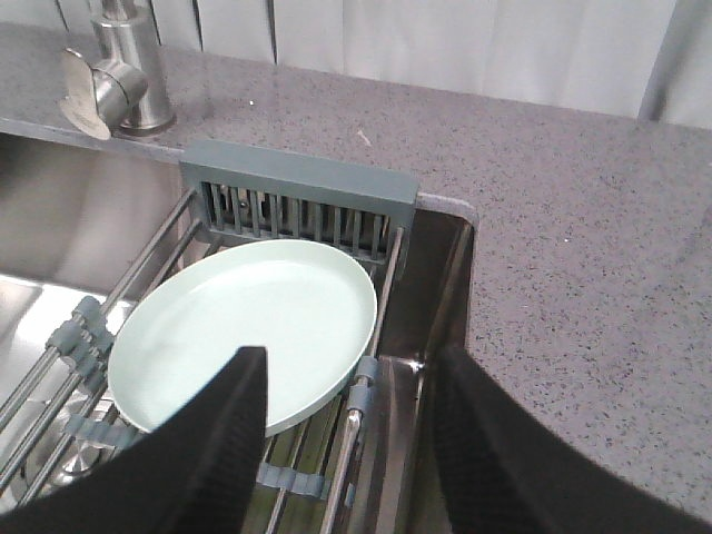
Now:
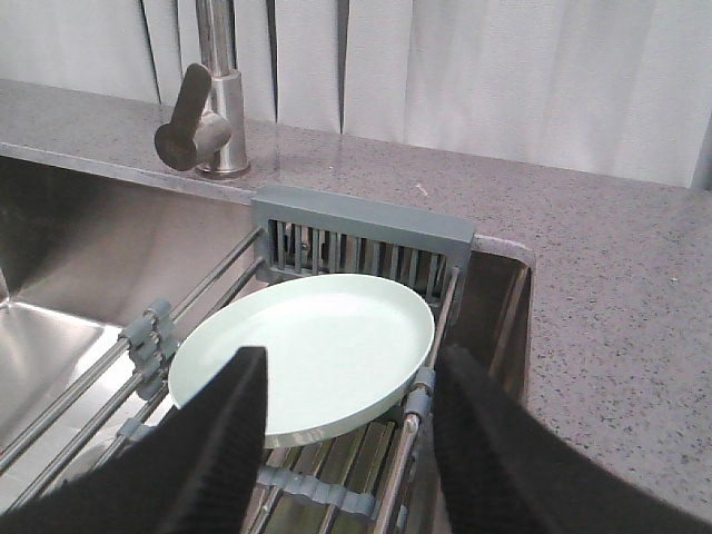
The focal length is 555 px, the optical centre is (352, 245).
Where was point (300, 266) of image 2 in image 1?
[241, 225]
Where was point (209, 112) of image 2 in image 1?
[118, 63]
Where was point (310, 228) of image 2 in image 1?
[247, 190]
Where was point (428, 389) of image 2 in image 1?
[370, 381]
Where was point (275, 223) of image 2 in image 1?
[208, 184]
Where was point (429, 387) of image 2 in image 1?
[371, 378]
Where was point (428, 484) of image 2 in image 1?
[374, 461]
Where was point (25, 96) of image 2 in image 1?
out of view
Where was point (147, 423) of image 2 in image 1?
[91, 417]
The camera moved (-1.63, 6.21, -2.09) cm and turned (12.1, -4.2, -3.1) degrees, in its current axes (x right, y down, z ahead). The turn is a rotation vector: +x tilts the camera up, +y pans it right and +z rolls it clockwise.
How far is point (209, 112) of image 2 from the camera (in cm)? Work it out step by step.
Same point in image 1: (118, 63)
Lens distortion: small
Corrected for the turn = (118, 63) rotated by (-12.1, 4.2, 3.1) degrees = (180, 179)
Parallax in y = 179 − 112 = 67 px
Pixels from centre = 179 − 245 = -66 px
Depth = (focal length × move down − pixels from centre × move ahead) ÷ parallax = (555 × 6.21 − (-66) × (-2.09)) ÷ 67 = (3446.55 − 137.94) ÷ 67 = 3308.61 ÷ 67 = 49.4 cm
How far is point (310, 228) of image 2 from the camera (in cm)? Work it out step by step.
Same point in image 1: (247, 190)
Lens distortion: small
Corrected for the turn = (247, 190) rotated by (-12.1, 4.2, 3.1) degrees = (289, 303)
Parallax in y = 303 − 228 = 75 px
Pixels from centre = 303 − 245 = 58 px
Depth = (focal length × move down − pixels from centre × move ahead) ÷ parallax = (555 × 6.21 − 58 × (-2.09)) ÷ 75 = (3446.55 − (-121.22)) ÷ 75 = 3567.77 ÷ 75 = 47.6 cm
